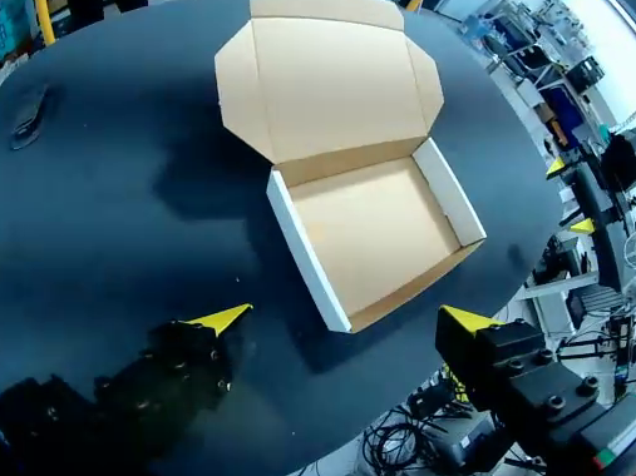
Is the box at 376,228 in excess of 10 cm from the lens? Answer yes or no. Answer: Yes
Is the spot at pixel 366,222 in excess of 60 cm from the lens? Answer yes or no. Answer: No
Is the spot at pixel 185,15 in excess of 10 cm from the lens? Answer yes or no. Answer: Yes
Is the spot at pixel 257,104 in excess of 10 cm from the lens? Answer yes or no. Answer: Yes
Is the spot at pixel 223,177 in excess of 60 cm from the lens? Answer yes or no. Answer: No
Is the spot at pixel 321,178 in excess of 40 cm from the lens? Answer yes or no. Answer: No
